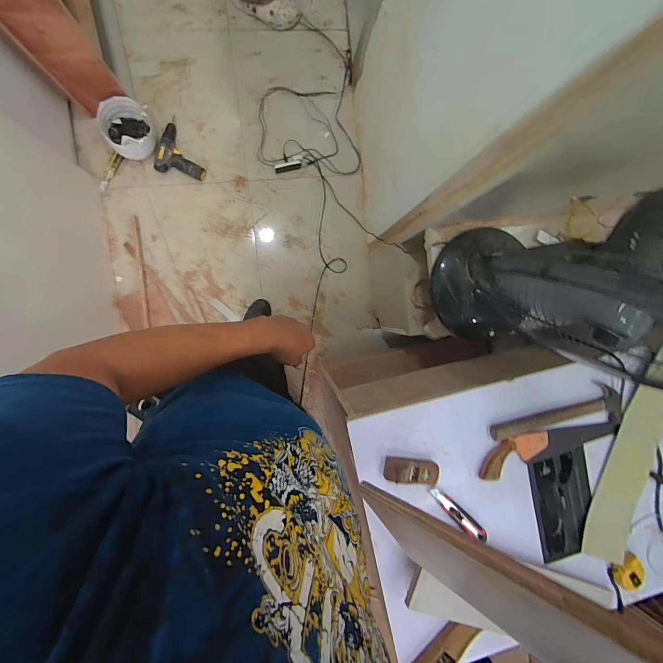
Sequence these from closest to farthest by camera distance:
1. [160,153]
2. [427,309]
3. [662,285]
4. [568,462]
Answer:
[662,285] < [568,462] < [427,309] < [160,153]

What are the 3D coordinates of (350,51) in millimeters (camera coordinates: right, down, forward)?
(80, -1184, 1410)

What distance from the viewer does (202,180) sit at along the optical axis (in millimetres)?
1366

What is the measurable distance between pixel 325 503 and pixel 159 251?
1.364 meters

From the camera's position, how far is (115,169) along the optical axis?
1326 millimetres

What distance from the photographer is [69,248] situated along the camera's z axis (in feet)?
3.085

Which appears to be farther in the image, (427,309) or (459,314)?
(427,309)

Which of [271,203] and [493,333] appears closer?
[493,333]

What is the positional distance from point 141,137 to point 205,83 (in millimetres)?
359

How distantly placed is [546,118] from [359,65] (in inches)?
45.03

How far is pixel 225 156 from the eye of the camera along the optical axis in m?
1.384

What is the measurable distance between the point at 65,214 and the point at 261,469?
1059 millimetres

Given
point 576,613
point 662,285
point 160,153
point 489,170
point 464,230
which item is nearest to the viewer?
point 576,613

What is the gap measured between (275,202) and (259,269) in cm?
29.7

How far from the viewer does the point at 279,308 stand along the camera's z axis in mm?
1493

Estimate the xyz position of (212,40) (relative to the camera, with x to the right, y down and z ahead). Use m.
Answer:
(-0.482, -1.182, 1.354)

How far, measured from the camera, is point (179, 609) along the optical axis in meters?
0.134

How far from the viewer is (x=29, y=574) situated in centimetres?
10.9

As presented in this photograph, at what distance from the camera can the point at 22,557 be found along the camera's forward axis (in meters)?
0.110

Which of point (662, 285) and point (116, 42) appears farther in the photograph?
point (116, 42)

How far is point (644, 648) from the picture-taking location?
193 millimetres

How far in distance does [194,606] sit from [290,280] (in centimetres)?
140.2

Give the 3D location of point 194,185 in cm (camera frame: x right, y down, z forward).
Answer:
(-56.0, -59.8, 136.4)
